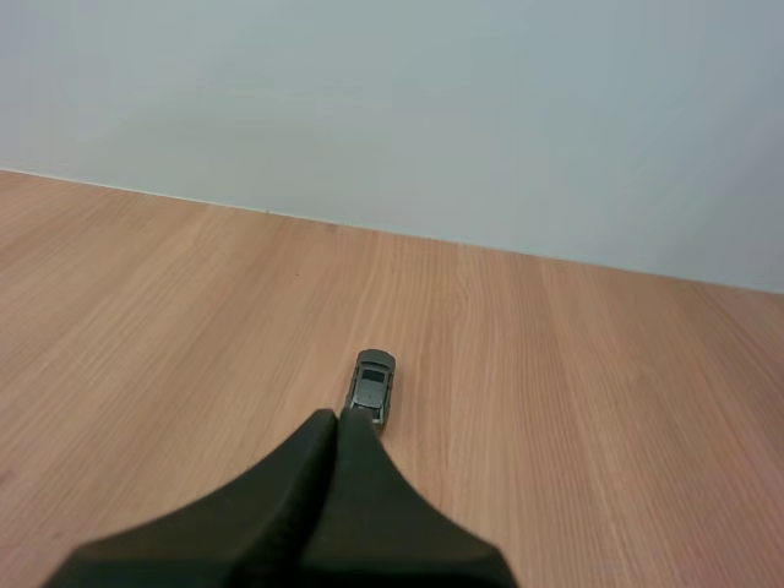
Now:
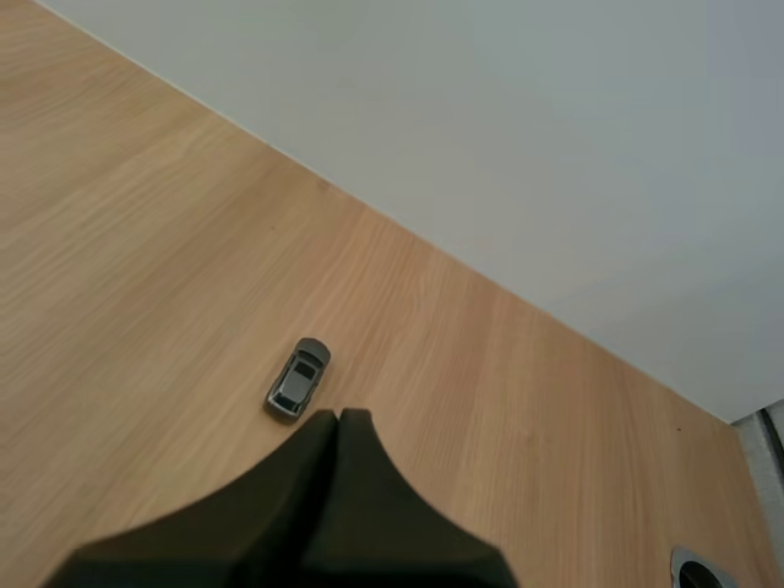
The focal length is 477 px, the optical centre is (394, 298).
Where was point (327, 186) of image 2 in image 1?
[335, 227]
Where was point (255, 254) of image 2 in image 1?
[287, 300]
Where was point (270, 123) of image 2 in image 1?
[262, 191]
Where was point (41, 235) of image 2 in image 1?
[79, 344]
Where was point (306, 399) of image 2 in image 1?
[386, 402]
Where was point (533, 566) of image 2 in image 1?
[714, 505]
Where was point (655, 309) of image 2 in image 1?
[707, 209]
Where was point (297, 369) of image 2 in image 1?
[364, 376]
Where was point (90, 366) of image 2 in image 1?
[155, 443]
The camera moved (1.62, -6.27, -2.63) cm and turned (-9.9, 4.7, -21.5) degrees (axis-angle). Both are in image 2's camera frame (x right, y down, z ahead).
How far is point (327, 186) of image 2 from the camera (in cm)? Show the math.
Same point in image 1: (335, 227)
Lens distortion: small
Without the rotation = (335, 227) rotated by (9.9, -4.7, 21.5) degrees = (340, 115)
Parallax in y = 115 − 186 = -71 px
Pixels from centre = 115 − 298 = -183 px
Depth = (focal length × move down − pixels from centre × move ahead) / parallax = (477 × (-6.27) − (-183) × (-2.63)) / (-71) = (-2990.79 − 481.29) / (-71) = -3472.08 / (-71) = 48.9 cm
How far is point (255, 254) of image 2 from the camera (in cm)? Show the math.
Same point in image 1: (287, 300)
Lens distortion: small
Without the rotation = (287, 300) rotated by (9.9, -4.7, 21.5) degrees = (266, 169)
Parallax in y = 169 − 254 = -85 px
Pixels from centre = 169 − 298 = -129 px
Depth = (focal length × move down − pixels from centre × move ahead) / parallax = (477 × (-6.27) − (-129) × (-2.63)) / (-85) = (-2990.79 − 339.27) / (-85) = -3330.06 / (-85) = 39.2 cm
